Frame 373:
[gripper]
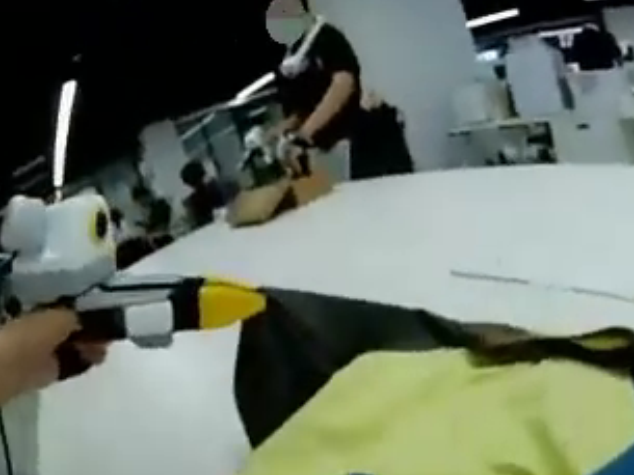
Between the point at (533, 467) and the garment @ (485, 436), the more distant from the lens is the garment @ (485, 436).
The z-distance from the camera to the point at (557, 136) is 82 in.
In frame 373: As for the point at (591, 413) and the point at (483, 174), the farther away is the point at (483, 174).
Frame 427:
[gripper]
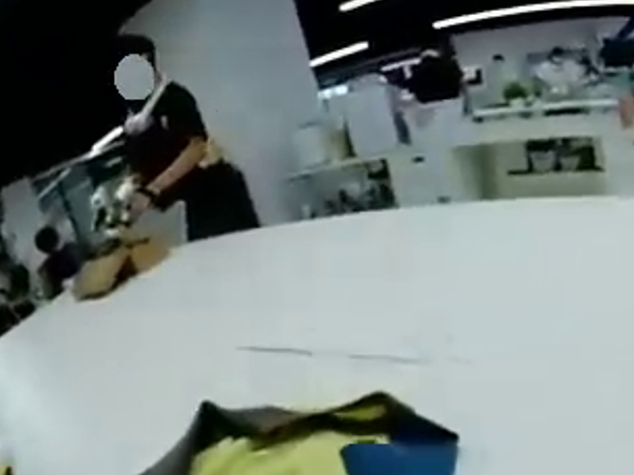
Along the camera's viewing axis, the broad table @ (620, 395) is 11 in out.
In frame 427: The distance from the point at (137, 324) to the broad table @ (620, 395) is 34 in.
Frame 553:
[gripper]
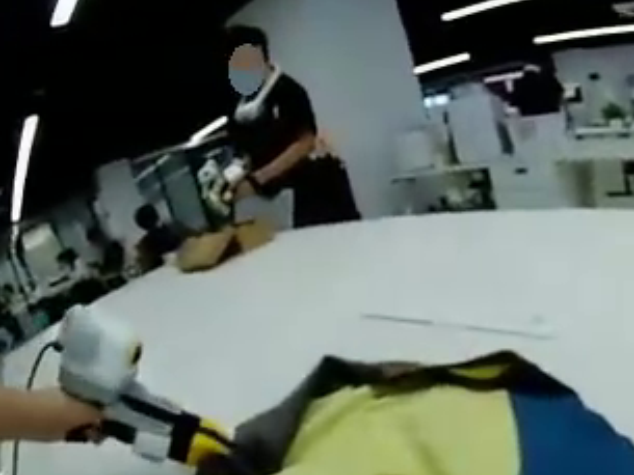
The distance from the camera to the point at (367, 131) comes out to 127 in.
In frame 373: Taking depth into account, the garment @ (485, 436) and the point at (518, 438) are 1 in apart.
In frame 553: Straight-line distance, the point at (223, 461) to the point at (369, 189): 113 in.
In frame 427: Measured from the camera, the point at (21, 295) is 157 in away.
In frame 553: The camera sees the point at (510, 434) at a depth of 11 in.
